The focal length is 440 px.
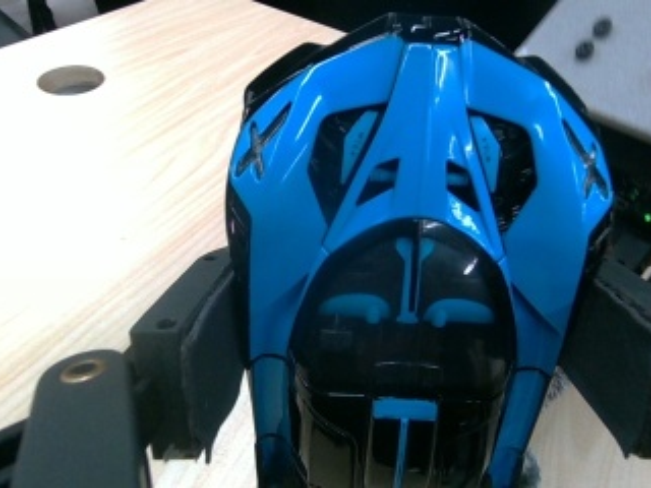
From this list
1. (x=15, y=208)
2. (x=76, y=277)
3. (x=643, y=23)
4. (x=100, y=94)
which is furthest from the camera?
(x=100, y=94)

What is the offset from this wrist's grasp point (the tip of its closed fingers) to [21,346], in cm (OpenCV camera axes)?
(-16.4, 4.2, 11.0)

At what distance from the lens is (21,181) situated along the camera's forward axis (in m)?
0.30

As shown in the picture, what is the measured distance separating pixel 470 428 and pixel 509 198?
0.04 meters

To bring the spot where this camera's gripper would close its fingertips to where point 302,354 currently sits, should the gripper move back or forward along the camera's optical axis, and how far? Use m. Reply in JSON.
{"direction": "back", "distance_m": 0.033}

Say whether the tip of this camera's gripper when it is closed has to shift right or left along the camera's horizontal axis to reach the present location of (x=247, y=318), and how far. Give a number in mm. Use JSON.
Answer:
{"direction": "left", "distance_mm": 32}

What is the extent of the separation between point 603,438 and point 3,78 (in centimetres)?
49.1

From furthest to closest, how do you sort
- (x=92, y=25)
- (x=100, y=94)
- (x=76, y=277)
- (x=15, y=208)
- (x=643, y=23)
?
1. (x=92, y=25)
2. (x=100, y=94)
3. (x=15, y=208)
4. (x=76, y=277)
5. (x=643, y=23)

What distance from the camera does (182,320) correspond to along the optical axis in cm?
6.9

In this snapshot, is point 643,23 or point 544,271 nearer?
point 544,271

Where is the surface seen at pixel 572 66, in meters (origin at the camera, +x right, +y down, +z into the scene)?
(0.072, -0.052, 0.124)

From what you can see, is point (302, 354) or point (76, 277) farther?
point (76, 277)

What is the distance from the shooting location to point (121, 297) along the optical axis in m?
0.24

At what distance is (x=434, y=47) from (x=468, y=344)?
48 millimetres

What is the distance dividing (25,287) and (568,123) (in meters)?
0.27

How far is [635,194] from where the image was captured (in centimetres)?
13.7

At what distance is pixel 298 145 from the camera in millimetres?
70

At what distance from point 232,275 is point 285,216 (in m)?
0.02

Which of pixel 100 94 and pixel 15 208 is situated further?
pixel 100 94

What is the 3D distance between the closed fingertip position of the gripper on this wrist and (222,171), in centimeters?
23.6

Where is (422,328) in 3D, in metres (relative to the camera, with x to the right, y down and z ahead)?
(0.016, 0.014, 0.074)

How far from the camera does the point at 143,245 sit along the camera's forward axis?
0.889 ft

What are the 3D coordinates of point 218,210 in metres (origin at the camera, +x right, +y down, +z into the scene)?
(-0.069, -0.022, 0.295)

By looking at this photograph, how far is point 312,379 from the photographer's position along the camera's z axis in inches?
3.14

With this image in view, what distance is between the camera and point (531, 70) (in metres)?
0.07

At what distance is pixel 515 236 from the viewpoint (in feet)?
0.23

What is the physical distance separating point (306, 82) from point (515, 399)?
66mm
